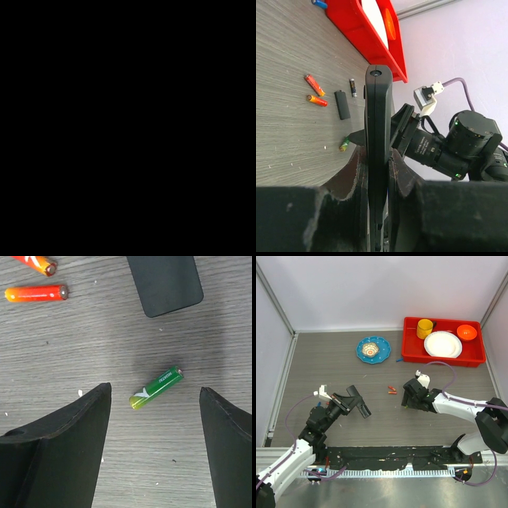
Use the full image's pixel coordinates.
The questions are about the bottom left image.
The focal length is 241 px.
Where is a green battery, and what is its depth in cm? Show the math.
Pixel: (156, 386)
Edge pixels: (131, 405), (181, 370)
Size in the image = sqrt((181 - 131)**2 + (405 - 370)**2) = 61 px
True size ~ 4.3 cm
Distance = focal length * true size / size in the image = 241 * 4.3 / 61 = 17.0 cm
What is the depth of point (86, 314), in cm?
16.4
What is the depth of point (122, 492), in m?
0.206
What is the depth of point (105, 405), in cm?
14.1
